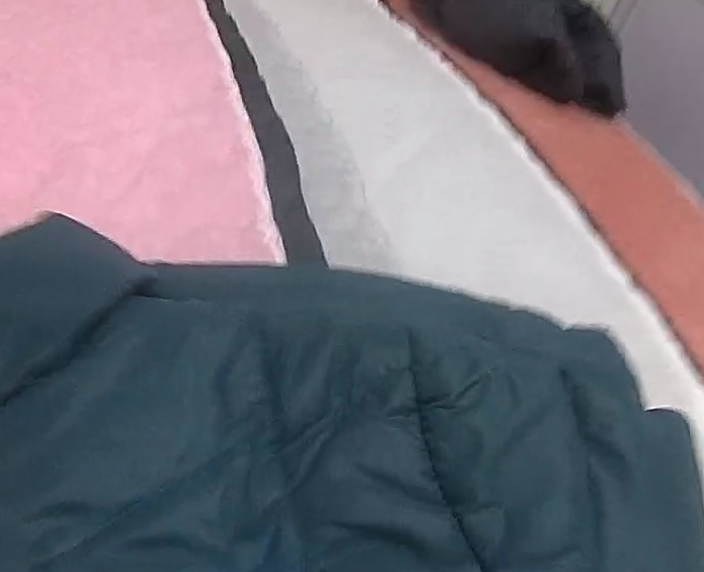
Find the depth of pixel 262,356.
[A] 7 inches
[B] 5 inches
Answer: [A]
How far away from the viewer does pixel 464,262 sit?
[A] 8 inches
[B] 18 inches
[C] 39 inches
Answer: [B]
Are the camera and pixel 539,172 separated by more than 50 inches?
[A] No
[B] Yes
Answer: [A]
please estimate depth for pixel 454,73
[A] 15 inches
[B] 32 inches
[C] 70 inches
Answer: [B]
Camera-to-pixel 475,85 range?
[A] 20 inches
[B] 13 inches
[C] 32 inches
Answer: [C]
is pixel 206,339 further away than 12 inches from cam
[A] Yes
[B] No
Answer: [B]
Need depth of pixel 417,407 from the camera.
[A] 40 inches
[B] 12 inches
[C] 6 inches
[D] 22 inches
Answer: [C]
